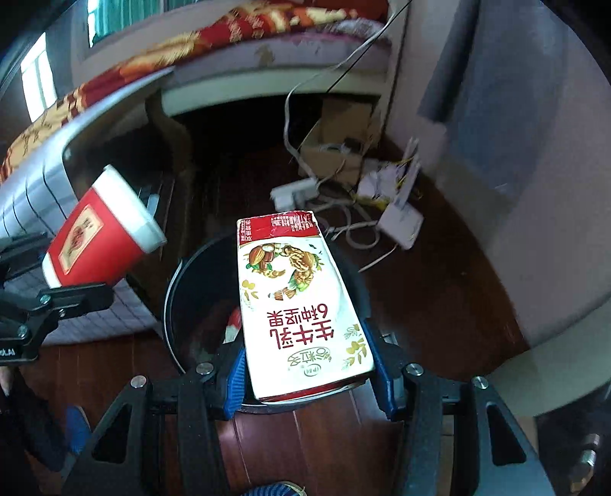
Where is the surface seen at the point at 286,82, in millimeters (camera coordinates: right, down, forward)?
(-70, -587, 596)

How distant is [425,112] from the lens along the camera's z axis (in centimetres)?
39.0

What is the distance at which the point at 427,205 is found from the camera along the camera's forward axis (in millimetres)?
696

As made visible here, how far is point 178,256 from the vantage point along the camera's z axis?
460 mm

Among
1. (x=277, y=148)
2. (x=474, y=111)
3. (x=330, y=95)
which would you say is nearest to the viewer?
(x=474, y=111)

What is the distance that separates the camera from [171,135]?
0.531 metres

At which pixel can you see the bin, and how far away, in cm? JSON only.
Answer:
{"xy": [191, 290], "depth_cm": 29.3}

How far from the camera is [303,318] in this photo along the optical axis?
0.100 metres

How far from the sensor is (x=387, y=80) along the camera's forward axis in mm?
638

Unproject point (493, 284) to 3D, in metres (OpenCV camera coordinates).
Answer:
(0.501, 0.058, 0.483)

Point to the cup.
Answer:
[99,239]

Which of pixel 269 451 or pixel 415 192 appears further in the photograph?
pixel 415 192

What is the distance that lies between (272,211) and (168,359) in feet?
1.606

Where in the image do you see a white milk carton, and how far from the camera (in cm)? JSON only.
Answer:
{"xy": [295, 301], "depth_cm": 10.5}

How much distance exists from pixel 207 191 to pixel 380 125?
0.609 m

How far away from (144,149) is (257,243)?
2.512 feet

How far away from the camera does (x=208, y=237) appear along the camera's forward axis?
616mm

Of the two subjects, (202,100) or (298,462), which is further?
(202,100)

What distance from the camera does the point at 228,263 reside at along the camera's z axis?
0.345 m

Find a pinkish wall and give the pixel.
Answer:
[516,190]

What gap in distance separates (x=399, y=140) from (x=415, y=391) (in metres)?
0.938
